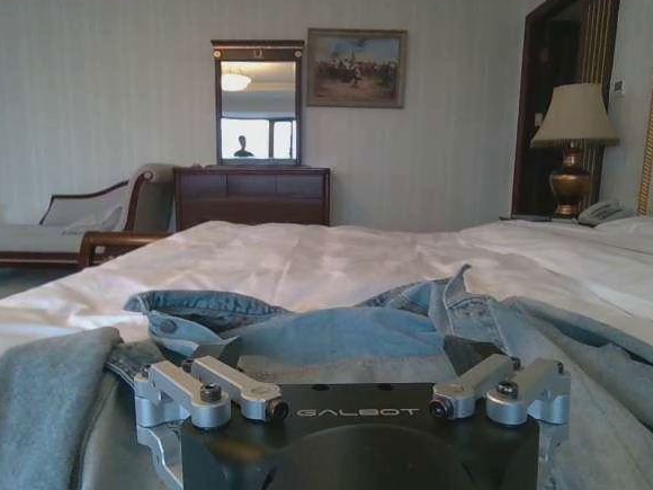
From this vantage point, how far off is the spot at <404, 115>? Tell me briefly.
About 3.69 meters.
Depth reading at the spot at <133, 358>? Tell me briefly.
0.37 meters.
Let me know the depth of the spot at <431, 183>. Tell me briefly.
Close to 3.77 meters.
